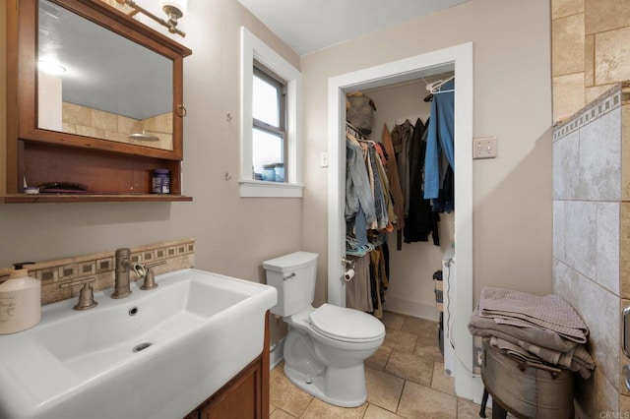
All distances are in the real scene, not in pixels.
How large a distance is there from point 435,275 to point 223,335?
163 centimetres

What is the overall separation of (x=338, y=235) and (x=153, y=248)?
3.83 ft

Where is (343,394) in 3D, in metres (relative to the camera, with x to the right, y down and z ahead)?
(0.16, 1.03, 1.44)

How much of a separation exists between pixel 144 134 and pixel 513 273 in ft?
6.13

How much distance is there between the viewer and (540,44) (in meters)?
1.29

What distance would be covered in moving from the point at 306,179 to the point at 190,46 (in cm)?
110

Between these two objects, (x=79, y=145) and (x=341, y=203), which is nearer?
(x=79, y=145)

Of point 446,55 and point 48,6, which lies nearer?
point 48,6

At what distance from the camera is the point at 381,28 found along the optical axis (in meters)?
1.70

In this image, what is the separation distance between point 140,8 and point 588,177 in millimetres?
1696

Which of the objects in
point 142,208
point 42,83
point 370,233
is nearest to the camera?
point 42,83

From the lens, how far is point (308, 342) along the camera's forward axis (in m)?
1.62

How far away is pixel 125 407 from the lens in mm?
521

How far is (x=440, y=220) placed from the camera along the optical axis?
243 cm

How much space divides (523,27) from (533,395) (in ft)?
5.54

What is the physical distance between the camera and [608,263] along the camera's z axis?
77 cm

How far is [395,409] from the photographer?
1.40 meters

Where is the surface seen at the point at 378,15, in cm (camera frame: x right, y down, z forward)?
(39, -119, 159)

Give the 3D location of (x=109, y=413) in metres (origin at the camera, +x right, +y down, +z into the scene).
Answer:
(-0.40, 0.39, 0.50)

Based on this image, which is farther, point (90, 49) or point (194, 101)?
point (194, 101)

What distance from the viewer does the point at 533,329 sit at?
949 millimetres

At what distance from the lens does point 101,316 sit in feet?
2.67

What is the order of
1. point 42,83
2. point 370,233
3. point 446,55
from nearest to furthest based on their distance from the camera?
point 42,83, point 446,55, point 370,233
